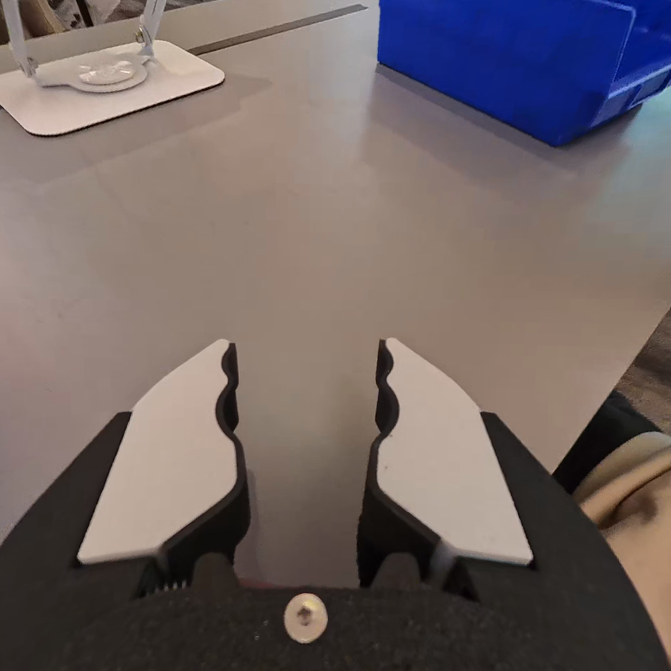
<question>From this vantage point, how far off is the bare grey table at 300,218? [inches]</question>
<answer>Around 11.7 inches</answer>
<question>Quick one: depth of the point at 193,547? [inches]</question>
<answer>Around 2.4 inches</answer>
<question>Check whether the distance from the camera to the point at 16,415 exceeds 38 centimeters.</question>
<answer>No</answer>
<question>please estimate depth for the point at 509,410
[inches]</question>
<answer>Around 8.1 inches</answer>
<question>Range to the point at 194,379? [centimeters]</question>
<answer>Around 10.0 centimeters</answer>
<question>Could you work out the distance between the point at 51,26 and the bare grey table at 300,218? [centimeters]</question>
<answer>Around 168.3 centimeters</answer>
